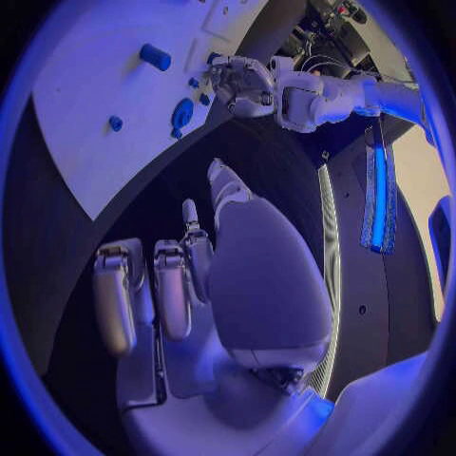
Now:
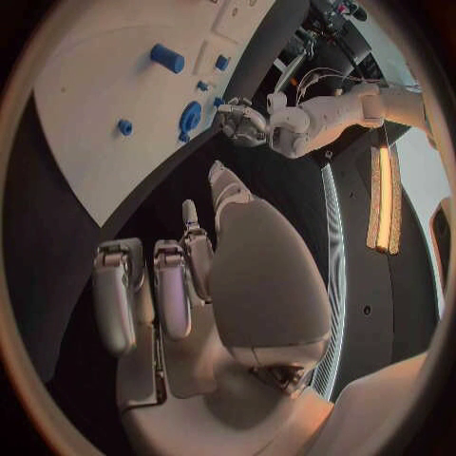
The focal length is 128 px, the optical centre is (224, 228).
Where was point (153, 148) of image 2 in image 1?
[145, 144]
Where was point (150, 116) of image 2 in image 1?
[141, 112]
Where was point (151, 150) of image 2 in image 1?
[143, 146]
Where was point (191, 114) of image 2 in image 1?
[183, 111]
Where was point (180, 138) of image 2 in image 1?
[173, 134]
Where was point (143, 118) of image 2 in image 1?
[135, 114]
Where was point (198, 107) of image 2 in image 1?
[190, 104]
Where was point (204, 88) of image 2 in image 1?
[196, 85]
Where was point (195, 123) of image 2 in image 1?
[187, 119]
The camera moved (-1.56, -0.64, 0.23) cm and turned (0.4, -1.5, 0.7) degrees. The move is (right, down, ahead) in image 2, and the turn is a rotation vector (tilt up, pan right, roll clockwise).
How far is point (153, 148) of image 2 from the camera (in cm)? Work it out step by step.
In image 1: (145, 144)
Lens distortion: too large to triangulate
Depth ~ 20.3 cm
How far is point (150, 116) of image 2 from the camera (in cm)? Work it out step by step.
In image 1: (141, 112)
Lens distortion: too large to triangulate
Depth ~ 14.4 cm
